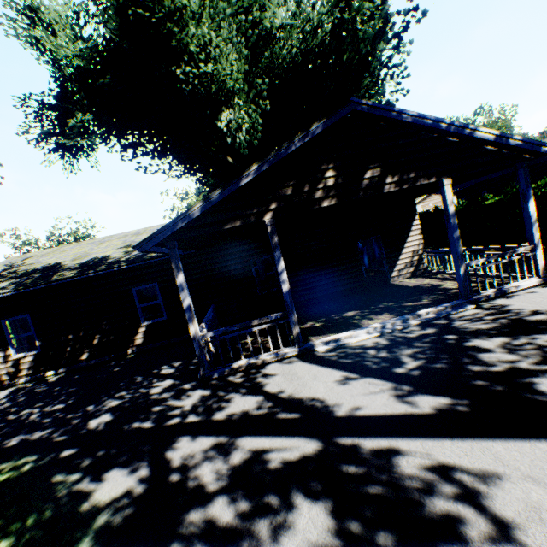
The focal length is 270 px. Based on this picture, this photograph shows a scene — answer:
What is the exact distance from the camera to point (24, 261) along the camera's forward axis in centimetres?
1369

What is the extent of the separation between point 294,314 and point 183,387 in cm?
336

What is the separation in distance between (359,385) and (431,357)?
65.1 inches

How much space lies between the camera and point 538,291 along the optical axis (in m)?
7.61

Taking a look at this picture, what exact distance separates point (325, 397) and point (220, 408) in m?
2.10

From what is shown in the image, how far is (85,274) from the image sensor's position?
32.4 ft

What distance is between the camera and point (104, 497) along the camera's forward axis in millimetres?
3861

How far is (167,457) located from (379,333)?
5.39 metres

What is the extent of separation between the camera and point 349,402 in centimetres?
467

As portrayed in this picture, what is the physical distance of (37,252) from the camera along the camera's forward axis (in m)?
15.2

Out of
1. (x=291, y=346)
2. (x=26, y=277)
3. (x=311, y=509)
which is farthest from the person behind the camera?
(x=26, y=277)

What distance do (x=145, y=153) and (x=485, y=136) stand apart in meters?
21.6

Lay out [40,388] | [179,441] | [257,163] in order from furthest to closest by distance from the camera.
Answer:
[40,388], [257,163], [179,441]

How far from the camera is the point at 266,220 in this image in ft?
22.6

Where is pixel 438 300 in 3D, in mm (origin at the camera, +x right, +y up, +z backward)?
(5149, -838, -8516)

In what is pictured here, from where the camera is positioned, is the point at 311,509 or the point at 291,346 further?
the point at 291,346

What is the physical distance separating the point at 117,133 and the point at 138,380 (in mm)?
21644

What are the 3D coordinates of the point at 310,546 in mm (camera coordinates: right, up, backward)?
(354, -2599, -2604)

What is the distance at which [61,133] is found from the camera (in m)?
18.5

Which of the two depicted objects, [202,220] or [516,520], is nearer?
[516,520]

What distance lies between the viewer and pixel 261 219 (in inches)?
271

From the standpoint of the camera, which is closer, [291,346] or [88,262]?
[291,346]

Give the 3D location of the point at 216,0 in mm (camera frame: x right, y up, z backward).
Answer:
(-2710, 13019, -13039)
